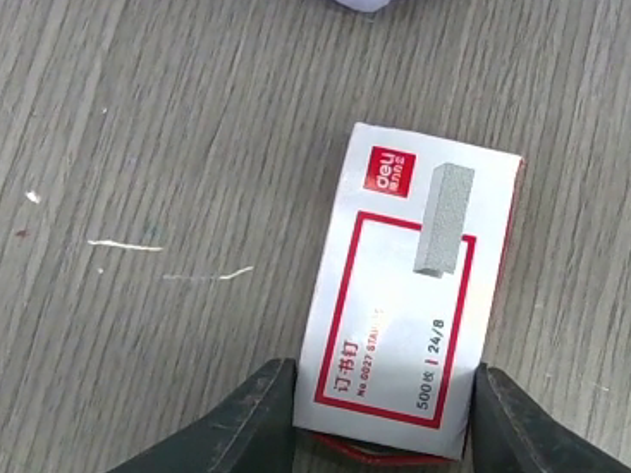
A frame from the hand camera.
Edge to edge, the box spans 3.7 cm.
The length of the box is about 6.7 cm.
